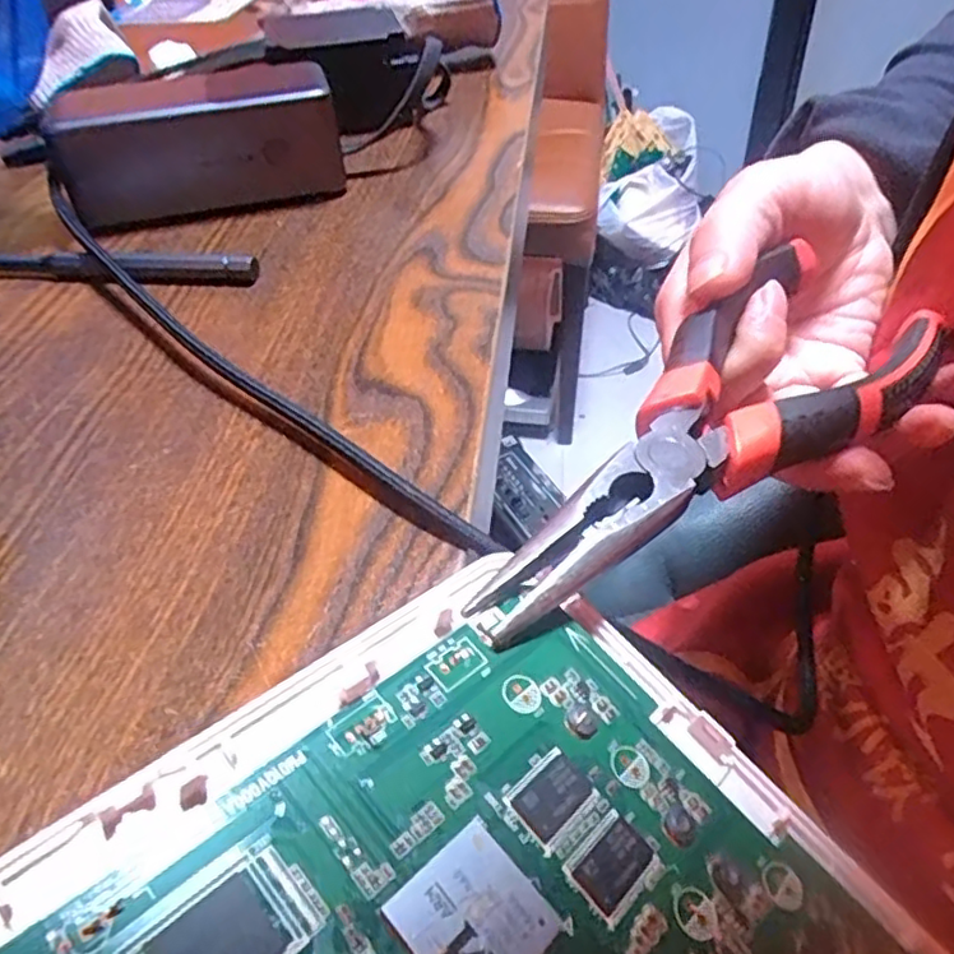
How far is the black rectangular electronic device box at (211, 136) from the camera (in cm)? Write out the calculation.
Edges: (50, 165), (336, 118)
Actual size ≈ 14.4 cm
Size in pixels = √((336 − 50)² + (165 − 118)²) = 290 px
Focal length ≈ 740 px
Depth = focal length × actual size ÷ size in pixels = 740 × 14.4 ÷ 290 = 36.7 cm
